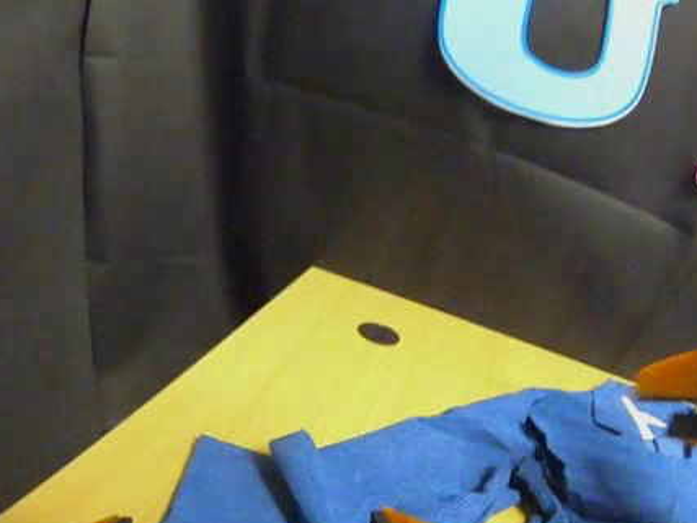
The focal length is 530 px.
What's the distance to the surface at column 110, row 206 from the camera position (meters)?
Around 0.700 m.

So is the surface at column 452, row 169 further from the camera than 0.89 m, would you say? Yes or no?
No.

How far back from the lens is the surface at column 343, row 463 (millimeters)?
Around 380 mm.

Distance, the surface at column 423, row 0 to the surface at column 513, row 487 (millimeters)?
Around 628 mm.

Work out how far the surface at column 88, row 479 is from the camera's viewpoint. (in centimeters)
Around 29.6 cm.

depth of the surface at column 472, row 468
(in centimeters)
Around 41.4 cm.

